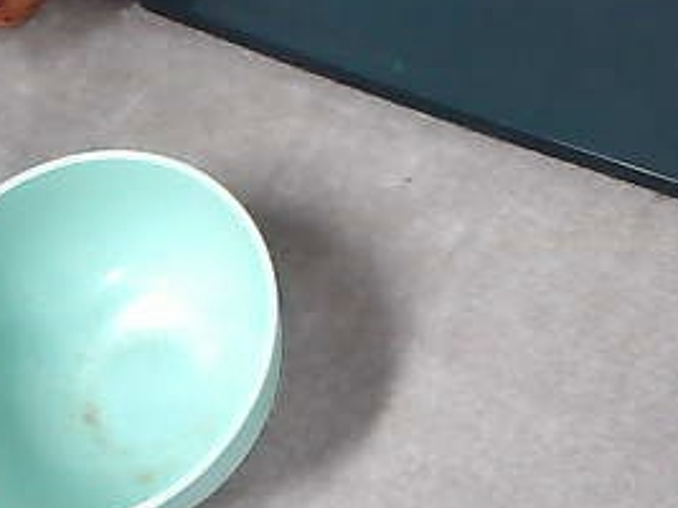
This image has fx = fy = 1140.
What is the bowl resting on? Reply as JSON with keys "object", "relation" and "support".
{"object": "bowl", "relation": "on", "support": "grey surface"}
What's the depth to the bowl seen at <85, 346> in centimetres? A rough figure will do.
38
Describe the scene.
A round, light-coloured bowl with a white rim sits at the left of a mottled grey surface, casting a shadow to its right. A dark blue flat area with a black edge fills the top right. A small part of a reddish-brown object shows in the top left corner.
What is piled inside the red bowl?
The bowl is mint green rather than red, and it is empty apart from a few brownish stains.
